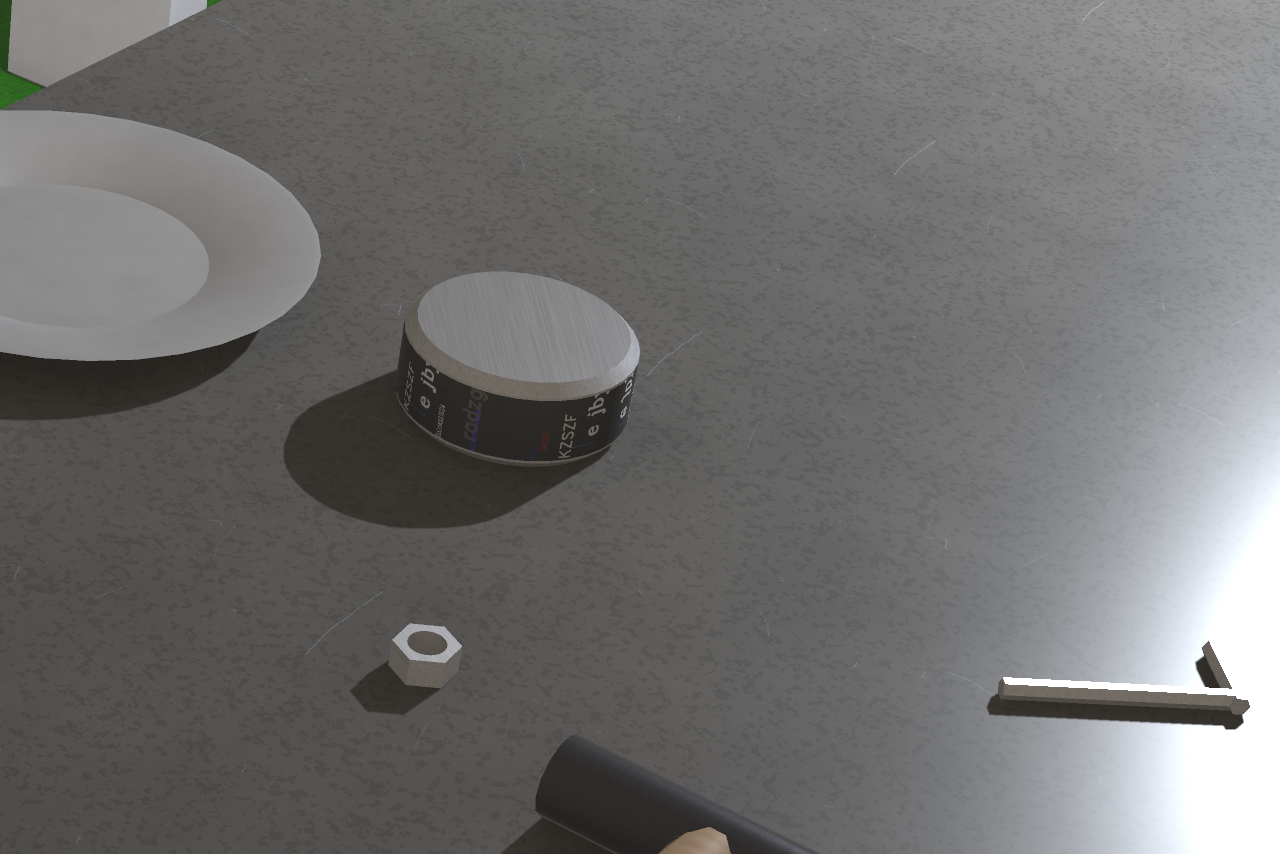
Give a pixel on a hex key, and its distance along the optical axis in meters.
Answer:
(1138, 692), 1.008 meters

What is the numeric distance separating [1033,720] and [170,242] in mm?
386

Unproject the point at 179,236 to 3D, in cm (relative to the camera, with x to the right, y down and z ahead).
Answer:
(-17.6, -7.3, 116.5)

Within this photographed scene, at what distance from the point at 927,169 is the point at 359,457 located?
14.64 inches

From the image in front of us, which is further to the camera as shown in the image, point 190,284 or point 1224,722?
point 190,284

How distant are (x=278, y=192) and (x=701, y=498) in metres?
0.23

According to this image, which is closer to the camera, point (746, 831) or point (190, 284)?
point (746, 831)

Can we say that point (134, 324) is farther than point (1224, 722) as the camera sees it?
Yes

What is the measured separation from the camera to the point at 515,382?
1055mm

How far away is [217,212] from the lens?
1175 mm

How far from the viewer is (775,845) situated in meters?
0.88

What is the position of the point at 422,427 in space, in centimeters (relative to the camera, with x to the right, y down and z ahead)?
(-7.7, 0.0, 107.7)

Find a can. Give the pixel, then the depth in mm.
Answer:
[517,368], 1062 mm

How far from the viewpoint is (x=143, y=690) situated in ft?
3.06

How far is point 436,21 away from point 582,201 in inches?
6.66

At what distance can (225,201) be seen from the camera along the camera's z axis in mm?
1180

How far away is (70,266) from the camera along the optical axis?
3.714 feet

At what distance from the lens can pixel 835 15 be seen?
145.9cm

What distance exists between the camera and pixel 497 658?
0.97 meters
